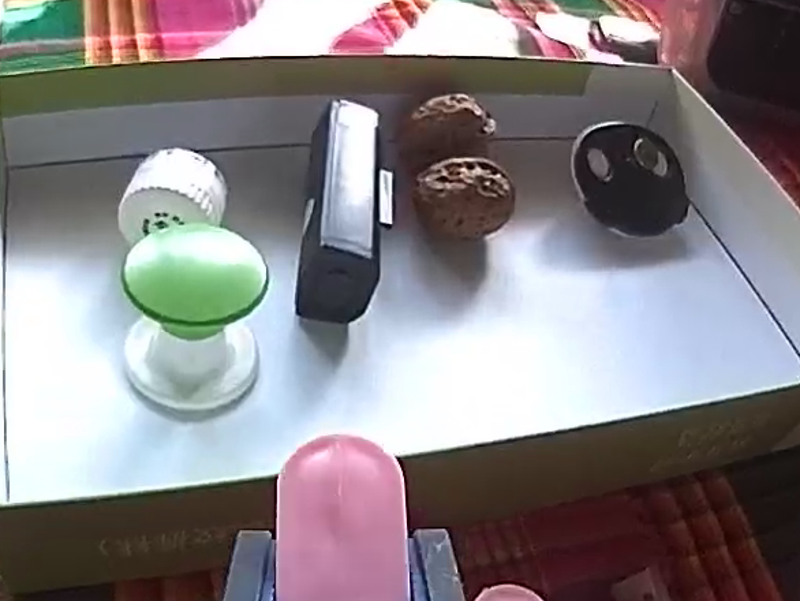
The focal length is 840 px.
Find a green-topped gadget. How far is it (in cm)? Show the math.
Position in the image: (191, 280)
Edge pixels: (195, 223), (195, 413)
Size in pixels = 413 - 223 = 190 px
Real size: about 4.5 cm
Depth = focal length * real size / size in pixels = 840 * 4.5 / 190 = 19.9 cm
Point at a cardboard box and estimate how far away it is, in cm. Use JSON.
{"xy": [556, 359], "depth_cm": 22.9}
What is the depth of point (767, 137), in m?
0.34
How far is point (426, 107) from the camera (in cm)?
25.5
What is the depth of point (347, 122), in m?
0.24
